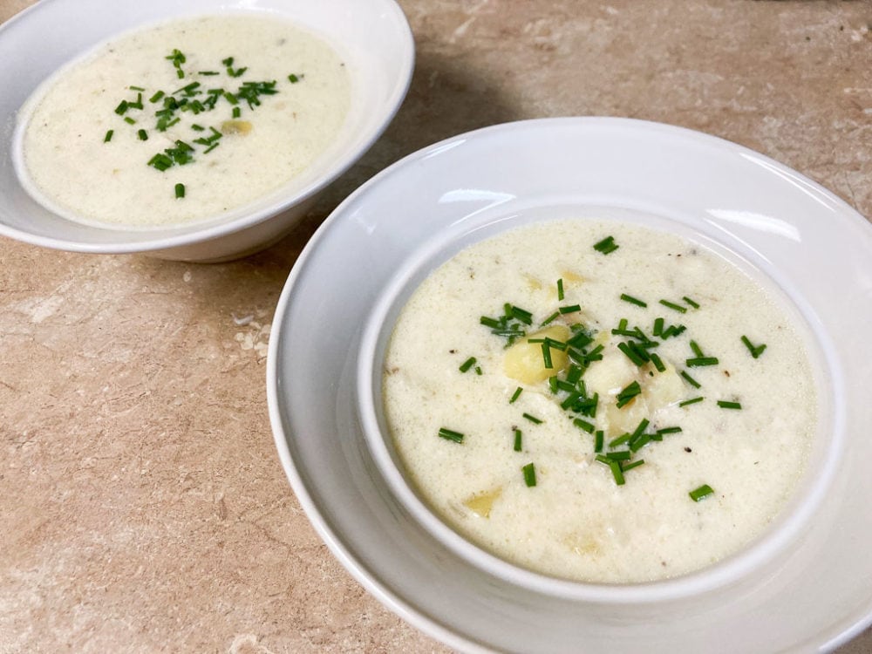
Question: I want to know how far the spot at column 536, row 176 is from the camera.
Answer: approximately 447 millimeters

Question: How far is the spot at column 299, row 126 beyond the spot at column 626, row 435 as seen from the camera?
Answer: approximately 135 millimeters

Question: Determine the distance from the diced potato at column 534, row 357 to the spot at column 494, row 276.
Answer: approximately 51 millimeters

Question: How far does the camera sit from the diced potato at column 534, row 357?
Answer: approximately 380 millimeters

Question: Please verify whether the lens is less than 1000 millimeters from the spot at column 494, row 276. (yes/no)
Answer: yes

